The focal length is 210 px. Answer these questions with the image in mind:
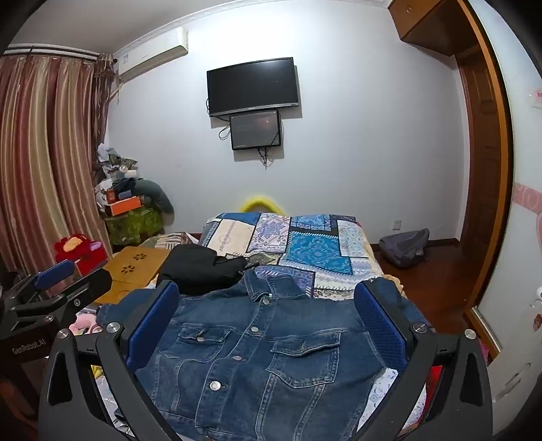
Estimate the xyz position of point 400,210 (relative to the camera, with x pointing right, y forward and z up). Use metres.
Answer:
(1.219, 1.599, 0.125)

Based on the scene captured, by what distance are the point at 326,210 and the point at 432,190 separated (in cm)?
109.3

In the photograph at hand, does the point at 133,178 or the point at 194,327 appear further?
the point at 133,178

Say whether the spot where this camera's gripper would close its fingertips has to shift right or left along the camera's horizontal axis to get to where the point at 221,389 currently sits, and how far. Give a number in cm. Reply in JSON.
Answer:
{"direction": "left", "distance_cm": 6.4}

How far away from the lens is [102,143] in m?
1.599

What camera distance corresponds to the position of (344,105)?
1.387 m

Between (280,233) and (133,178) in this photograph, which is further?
(133,178)

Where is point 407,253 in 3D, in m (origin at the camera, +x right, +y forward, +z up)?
(1.112, 1.353, -0.225)

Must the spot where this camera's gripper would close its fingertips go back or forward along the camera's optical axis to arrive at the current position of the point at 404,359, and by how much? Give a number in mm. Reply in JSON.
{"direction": "back", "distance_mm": 70}

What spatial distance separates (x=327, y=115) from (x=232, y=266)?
140.0cm

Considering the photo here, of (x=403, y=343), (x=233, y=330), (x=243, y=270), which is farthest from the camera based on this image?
(x=243, y=270)

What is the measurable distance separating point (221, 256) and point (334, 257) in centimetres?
44.6

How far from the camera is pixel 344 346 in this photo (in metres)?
0.300

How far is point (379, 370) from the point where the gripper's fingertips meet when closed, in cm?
28.9

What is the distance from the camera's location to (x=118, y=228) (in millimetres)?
1536

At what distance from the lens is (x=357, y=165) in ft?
5.051

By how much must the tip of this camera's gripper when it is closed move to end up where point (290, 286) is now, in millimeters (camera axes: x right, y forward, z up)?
(69, 420, -132)

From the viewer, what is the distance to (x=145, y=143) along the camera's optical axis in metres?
1.717

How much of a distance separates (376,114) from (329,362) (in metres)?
1.759

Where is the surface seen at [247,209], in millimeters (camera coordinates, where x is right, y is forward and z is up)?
(-146, 1794, 126)

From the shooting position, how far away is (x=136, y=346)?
0.224 ft

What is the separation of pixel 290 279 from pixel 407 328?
51.0 cm

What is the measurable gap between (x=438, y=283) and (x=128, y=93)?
3.373m

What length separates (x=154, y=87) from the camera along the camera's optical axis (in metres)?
1.516

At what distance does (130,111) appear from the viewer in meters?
1.618

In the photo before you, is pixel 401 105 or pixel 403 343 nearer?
pixel 403 343

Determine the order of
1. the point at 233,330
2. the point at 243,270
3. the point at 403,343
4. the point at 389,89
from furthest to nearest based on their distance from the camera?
the point at 389,89, the point at 243,270, the point at 233,330, the point at 403,343
